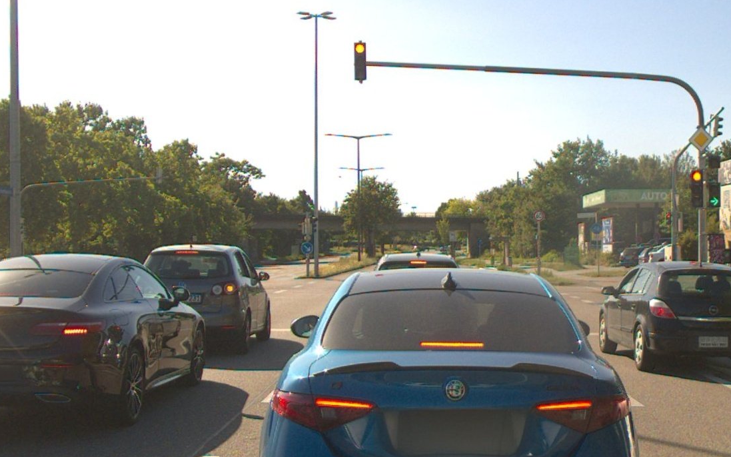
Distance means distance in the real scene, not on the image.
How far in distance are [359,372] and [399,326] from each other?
0.26 meters

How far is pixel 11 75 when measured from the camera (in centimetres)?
2616

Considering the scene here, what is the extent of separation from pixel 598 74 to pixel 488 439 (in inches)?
828

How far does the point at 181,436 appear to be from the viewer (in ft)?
29.4

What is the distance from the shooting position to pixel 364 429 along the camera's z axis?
4613 millimetres

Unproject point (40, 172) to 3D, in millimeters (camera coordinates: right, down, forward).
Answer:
(-21113, -3444, 72254)

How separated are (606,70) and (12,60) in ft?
45.8

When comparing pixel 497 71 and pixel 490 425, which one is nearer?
pixel 490 425

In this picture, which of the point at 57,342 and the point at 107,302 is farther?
the point at 107,302

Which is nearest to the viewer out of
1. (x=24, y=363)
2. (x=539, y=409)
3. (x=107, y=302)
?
(x=539, y=409)

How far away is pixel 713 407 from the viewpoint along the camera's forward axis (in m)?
10.7

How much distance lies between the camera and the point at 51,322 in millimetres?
8676

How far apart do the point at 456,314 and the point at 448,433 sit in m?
0.53

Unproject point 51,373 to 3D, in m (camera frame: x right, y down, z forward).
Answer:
(-2.46, 1.09, 8.69)

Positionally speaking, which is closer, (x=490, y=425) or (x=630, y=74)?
(x=490, y=425)

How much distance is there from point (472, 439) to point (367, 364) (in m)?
0.55

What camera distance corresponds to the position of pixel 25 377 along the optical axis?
28.1ft

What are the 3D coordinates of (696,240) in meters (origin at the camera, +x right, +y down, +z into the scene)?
(19.23, 0.66, 61.33)

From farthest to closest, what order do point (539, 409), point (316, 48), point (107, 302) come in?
point (316, 48) → point (107, 302) → point (539, 409)

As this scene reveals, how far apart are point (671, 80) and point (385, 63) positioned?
21.7 ft

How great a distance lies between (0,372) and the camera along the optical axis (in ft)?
28.7

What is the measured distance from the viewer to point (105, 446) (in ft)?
28.5

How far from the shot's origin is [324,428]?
15.2 ft
